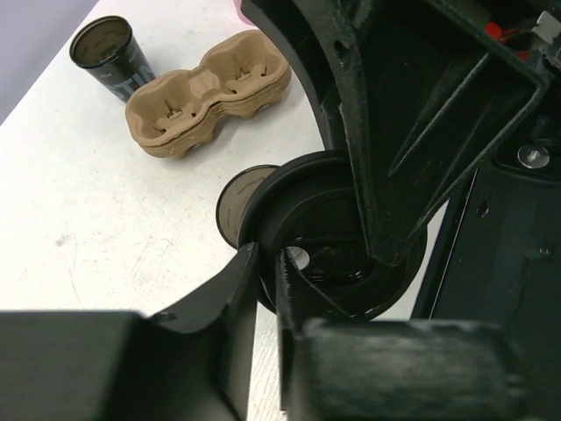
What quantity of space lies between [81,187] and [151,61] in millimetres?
235

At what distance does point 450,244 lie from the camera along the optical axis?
1.181 ft

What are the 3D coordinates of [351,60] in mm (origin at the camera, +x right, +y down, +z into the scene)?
(22, -47, 104)

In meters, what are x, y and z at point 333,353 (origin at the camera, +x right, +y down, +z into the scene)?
(0.005, 0.013, 0.031)

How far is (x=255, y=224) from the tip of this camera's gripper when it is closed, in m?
0.01

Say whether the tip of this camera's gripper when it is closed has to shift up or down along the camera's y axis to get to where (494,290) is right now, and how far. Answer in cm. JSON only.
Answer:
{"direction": "down", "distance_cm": 5.7}

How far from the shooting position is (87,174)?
500mm

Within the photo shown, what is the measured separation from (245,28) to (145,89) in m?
0.21

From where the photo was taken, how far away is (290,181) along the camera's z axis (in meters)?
0.14

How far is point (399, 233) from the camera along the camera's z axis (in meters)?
0.13

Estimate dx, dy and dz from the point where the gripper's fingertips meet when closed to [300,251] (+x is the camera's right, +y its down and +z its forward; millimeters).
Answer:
(15, -1, 5)

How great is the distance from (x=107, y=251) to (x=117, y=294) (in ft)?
0.20

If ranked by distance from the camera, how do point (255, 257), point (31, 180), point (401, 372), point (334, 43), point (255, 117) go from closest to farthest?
point (401, 372)
point (334, 43)
point (255, 257)
point (255, 117)
point (31, 180)

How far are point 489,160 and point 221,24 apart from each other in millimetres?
451

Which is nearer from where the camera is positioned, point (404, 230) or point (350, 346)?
point (350, 346)

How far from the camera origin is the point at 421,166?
0.408ft

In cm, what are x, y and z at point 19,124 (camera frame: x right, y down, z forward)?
(-43.7, -15.3, 57.5)

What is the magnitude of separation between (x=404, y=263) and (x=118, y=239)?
0.39 m

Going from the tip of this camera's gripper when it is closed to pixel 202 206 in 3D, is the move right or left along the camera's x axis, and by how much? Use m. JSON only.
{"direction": "left", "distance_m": 0.092}

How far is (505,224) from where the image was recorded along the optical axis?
354mm

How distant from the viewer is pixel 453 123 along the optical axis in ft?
0.39

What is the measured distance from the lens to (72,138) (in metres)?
0.54

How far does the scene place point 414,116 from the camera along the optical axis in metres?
0.12

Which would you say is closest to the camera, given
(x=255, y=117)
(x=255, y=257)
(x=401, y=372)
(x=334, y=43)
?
(x=401, y=372)

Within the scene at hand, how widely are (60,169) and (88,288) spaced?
0.20 m

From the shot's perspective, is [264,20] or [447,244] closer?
[264,20]

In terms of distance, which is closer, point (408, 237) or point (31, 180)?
point (408, 237)
